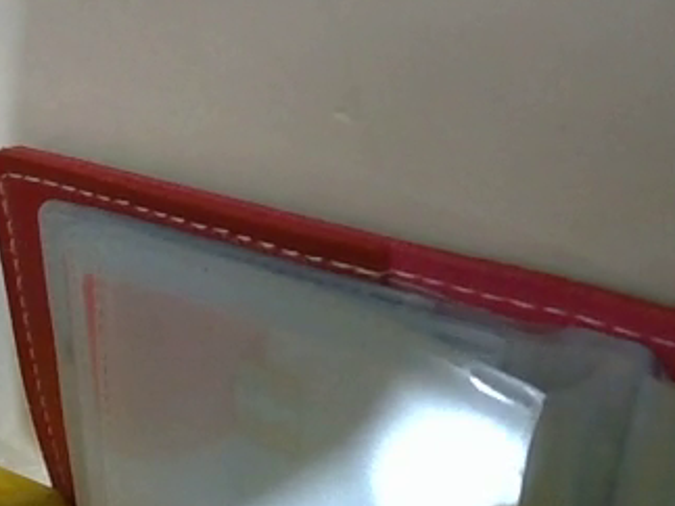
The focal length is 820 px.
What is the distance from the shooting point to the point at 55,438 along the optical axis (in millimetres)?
121

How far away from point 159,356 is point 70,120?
0.106 feet

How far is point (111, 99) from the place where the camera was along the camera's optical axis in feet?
0.320

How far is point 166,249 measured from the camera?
9.3cm

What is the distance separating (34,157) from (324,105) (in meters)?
0.046

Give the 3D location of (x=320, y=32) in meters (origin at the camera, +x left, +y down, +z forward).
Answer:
(0.002, -0.021, 0.080)

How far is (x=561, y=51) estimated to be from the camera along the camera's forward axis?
0.230 feet

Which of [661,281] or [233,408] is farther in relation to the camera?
[233,408]

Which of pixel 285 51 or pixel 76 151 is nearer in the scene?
pixel 285 51

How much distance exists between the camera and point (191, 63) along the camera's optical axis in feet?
0.293

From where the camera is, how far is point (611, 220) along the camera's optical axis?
0.073 meters

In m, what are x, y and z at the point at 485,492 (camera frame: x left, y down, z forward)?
(-0.014, 0.023, 0.080)

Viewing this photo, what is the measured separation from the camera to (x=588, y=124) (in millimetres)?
71

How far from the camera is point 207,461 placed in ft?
0.326

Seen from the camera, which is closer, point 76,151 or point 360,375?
point 360,375

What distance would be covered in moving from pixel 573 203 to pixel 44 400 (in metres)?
0.082

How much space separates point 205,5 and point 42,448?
7.6 cm

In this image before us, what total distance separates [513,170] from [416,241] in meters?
0.012

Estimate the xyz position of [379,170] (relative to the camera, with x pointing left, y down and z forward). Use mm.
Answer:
(-4, -8, 82)

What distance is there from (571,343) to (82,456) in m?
0.071

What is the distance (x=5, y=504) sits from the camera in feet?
0.405
